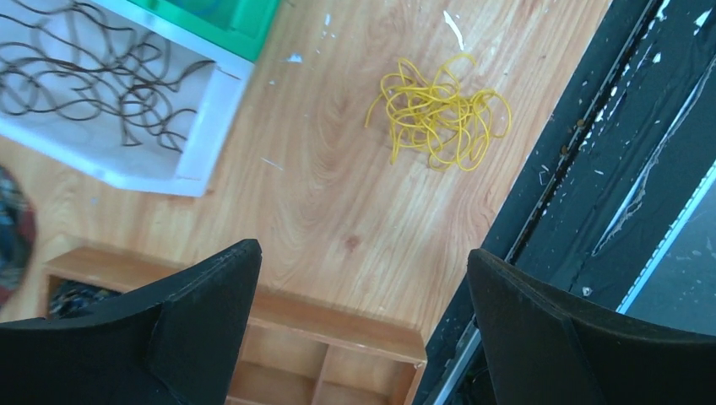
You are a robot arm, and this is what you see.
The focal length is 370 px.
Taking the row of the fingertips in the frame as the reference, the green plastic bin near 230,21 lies above it.
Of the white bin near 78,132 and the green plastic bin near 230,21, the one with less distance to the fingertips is the green plastic bin.
